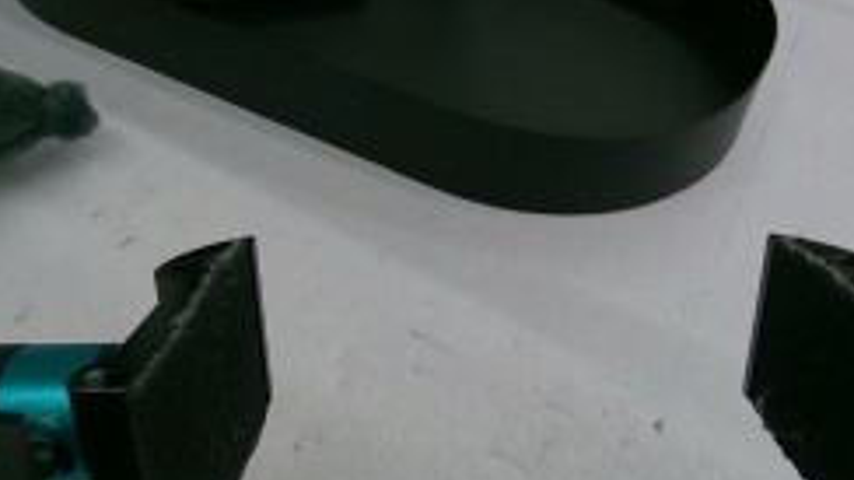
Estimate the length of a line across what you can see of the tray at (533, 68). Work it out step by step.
Real span ≈ 21.0 cm
Opposite edges: (134, 61), (764, 61)
Span in pixels = 764 - 134 = 630 px
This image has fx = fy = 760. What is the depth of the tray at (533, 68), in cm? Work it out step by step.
Distance = focal length × real span / span in pixels = 760 × 21.0 / 630 = 25.3 cm
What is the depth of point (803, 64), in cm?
28.9
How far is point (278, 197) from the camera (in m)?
0.22
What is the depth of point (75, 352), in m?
0.09
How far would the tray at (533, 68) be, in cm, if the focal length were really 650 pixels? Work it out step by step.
Distance = focal length × real span / span in pixels = 650 × 21.0 / 630 = 21.7 cm
